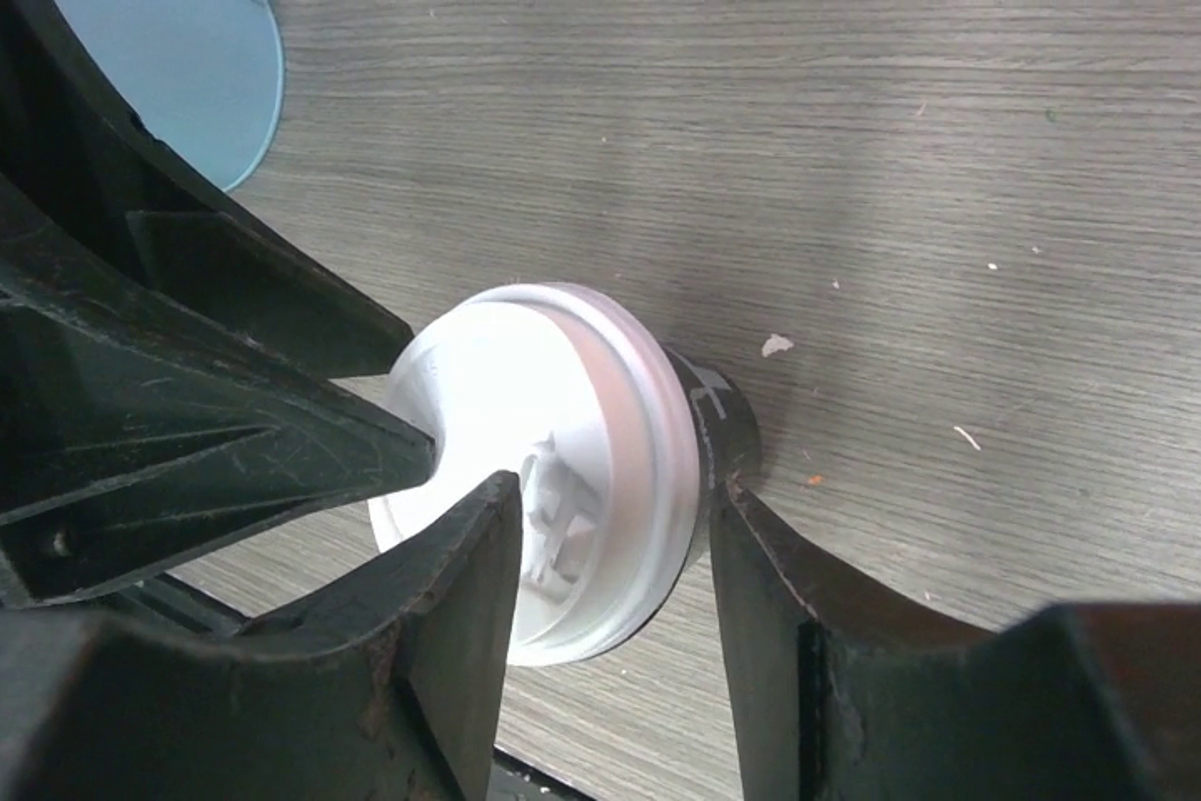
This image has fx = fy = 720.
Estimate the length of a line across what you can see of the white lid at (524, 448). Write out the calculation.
Physical size ≈ 8.4 cm
Endpoints: (409, 346), (675, 581)
Size in the image = √((675 − 409)² + (581 − 346)²) = 355 px
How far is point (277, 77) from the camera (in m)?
0.324
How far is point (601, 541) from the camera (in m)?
0.146
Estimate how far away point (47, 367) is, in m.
0.125
